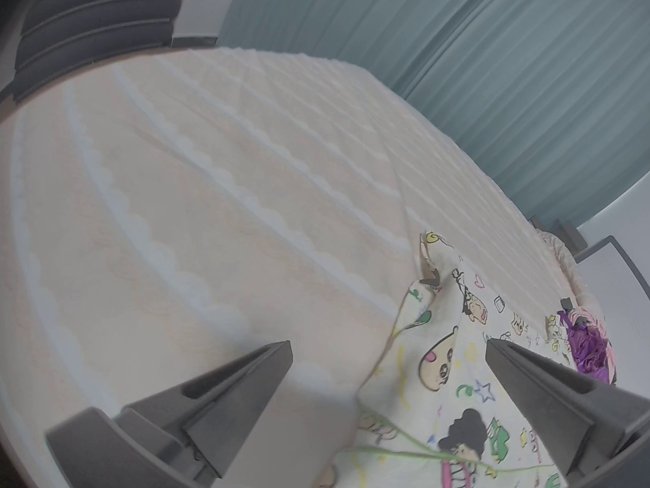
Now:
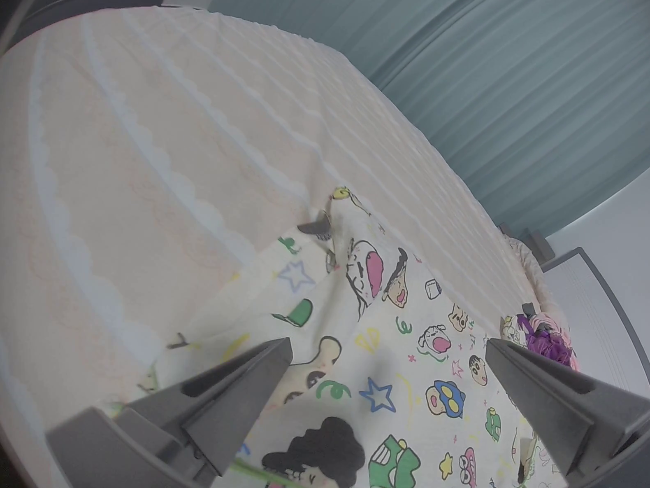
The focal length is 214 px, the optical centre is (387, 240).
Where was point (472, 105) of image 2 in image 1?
[495, 105]
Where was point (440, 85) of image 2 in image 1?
[462, 88]
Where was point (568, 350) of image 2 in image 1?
[604, 341]
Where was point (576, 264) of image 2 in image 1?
[608, 252]
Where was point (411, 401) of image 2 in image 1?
[501, 393]
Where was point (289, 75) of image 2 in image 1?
[344, 115]
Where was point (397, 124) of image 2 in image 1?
[432, 139]
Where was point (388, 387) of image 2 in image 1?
[488, 385]
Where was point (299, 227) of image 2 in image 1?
[416, 277]
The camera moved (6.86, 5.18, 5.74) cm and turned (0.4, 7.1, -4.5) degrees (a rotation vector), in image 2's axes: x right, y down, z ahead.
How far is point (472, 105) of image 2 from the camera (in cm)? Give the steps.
In image 1: (495, 105)
Lens distortion: too large to triangulate
Estimated depth ≈ 111.9 cm
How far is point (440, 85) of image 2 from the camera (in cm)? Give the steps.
In image 1: (462, 88)
Lens distortion: too large to triangulate
Estimated depth ≈ 108.2 cm
